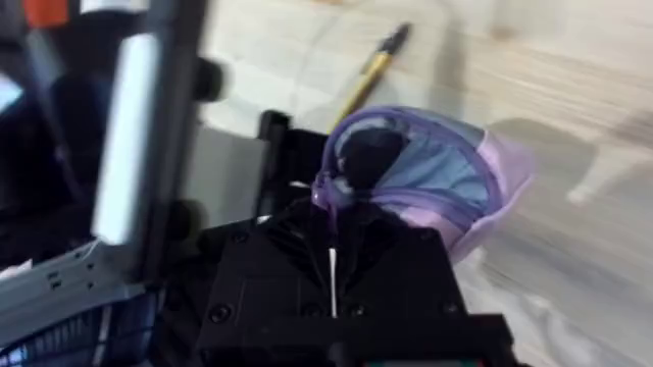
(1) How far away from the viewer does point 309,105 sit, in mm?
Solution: 424
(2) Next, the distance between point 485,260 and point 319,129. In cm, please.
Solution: 21.6
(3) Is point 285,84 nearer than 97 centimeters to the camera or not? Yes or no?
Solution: Yes
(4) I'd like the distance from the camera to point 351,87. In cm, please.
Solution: 39.0
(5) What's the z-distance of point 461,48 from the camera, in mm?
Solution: 323
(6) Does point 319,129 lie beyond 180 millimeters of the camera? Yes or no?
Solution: Yes
